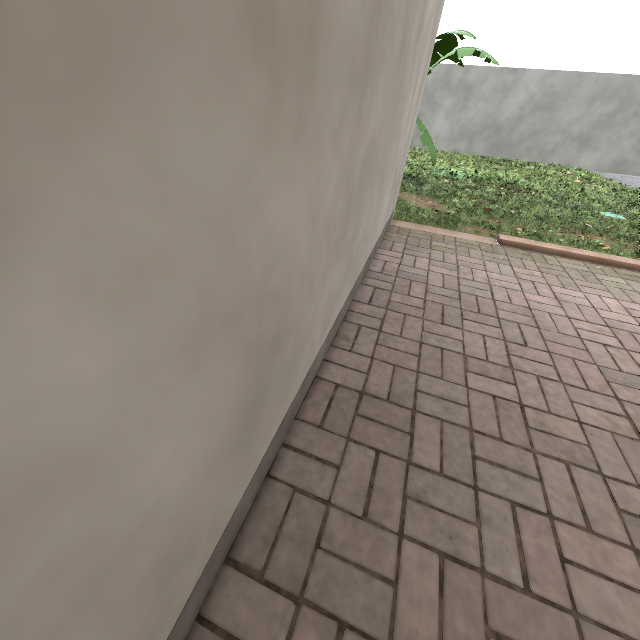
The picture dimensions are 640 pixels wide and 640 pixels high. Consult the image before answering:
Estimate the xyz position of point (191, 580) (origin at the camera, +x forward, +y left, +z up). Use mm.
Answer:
(526, 249, -505)

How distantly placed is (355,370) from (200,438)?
2.777 feet

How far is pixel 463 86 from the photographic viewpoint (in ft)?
23.572

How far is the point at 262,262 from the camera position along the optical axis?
0.446 metres

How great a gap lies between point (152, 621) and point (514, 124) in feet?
34.322

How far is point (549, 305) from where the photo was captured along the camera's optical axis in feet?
5.662

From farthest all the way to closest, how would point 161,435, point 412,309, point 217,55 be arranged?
point 412,309 > point 161,435 > point 217,55

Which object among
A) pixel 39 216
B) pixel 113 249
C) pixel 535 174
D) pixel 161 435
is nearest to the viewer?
pixel 39 216

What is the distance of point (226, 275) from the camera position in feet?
1.187

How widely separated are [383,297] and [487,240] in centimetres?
160.8

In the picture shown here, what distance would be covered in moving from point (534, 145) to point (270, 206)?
10194 mm

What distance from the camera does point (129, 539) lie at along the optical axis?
32.3 centimetres

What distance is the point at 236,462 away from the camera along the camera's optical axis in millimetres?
579

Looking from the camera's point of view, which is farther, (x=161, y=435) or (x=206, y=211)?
(x=161, y=435)

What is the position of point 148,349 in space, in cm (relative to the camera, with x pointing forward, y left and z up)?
(27.2, 17.2, -3.0)

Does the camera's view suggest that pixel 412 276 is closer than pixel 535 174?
Yes

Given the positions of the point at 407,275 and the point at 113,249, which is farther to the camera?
the point at 407,275

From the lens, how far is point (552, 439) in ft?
3.271

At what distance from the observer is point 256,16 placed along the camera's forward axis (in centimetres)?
28.6

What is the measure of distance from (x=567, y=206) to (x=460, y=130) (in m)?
5.552

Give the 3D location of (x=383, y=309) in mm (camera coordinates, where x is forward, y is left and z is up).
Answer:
(1556, -365, 60)

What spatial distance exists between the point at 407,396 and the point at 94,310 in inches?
42.55

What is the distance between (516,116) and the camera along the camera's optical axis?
23.504 ft
